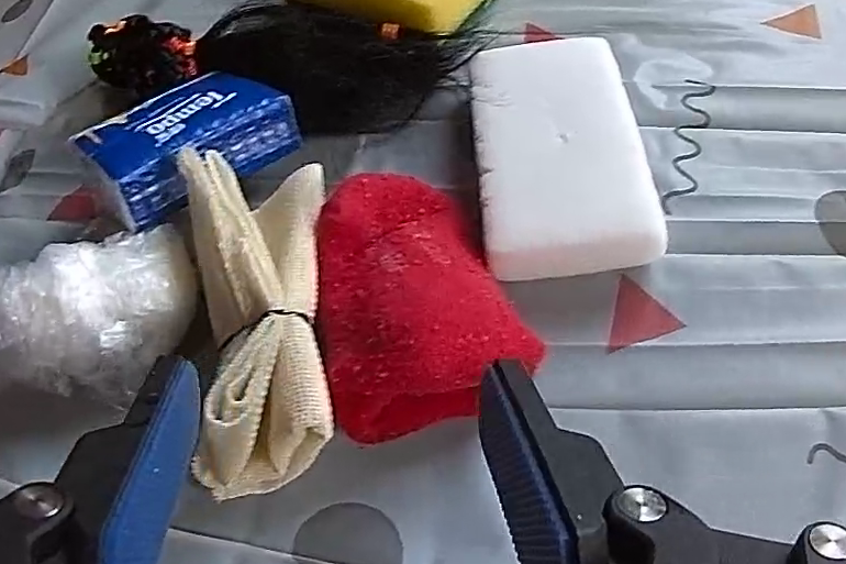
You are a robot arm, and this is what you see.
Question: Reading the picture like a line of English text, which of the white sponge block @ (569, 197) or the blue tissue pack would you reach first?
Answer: the blue tissue pack

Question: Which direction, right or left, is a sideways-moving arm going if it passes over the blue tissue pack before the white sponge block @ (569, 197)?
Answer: right

